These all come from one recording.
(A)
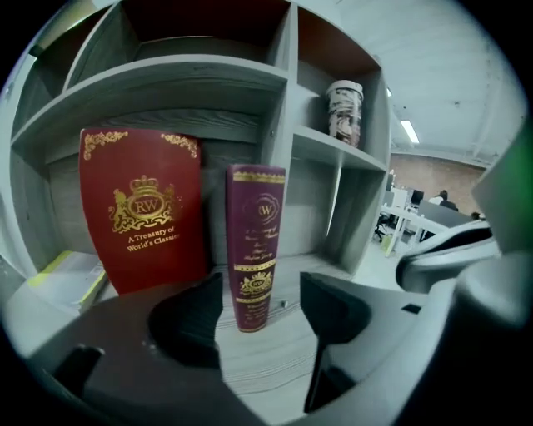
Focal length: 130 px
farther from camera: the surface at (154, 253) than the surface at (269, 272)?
Yes
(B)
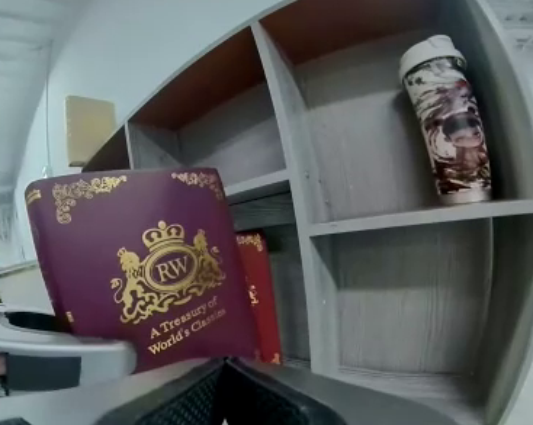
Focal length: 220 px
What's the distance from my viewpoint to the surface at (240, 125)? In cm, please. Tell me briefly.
The surface at (240, 125) sits about 41.0 centimeters away.
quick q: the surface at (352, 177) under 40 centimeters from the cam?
Yes
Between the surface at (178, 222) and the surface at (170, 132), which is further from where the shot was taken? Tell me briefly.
The surface at (170, 132) is the farther one.
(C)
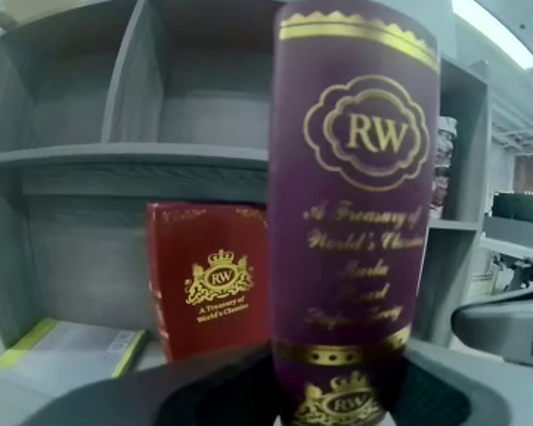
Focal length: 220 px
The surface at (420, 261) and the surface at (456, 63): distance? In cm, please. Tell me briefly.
Roughly 40.0 centimeters in a straight line.
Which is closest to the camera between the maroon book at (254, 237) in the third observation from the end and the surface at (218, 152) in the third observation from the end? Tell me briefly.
The maroon book at (254, 237) in the third observation from the end.
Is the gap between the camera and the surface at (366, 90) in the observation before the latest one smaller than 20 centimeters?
No
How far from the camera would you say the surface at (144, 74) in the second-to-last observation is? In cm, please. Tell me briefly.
54.0 centimeters or so.
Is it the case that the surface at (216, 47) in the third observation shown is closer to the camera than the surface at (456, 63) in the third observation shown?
No
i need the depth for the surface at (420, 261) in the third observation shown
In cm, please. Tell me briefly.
That's 5.6 centimeters.
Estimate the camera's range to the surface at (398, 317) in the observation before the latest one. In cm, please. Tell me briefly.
Roughly 30.8 centimeters.
